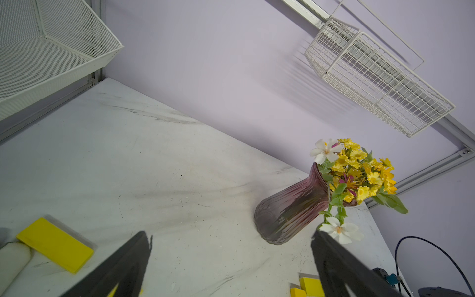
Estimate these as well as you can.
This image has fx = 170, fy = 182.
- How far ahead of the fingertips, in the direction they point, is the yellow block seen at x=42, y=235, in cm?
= 9.8
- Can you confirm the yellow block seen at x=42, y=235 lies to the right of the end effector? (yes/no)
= No
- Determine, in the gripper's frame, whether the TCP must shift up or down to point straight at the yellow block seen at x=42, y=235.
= down
